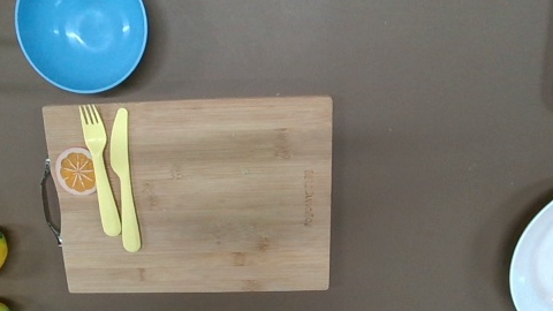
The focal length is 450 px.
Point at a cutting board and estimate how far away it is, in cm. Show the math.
Pixel: (195, 195)
Edges: (58, 197), (331, 193)
Size in the image = sqrt((331 - 58)^2 + (197 - 193)^2) = 273 px
Real size ≈ 32.6 cm
Distance from the camera = focal length * real size / size in the image = 450 * 32.6 / 273 = 53.7 cm
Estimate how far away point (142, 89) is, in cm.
51.5
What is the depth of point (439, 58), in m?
0.493
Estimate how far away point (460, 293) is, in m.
0.561
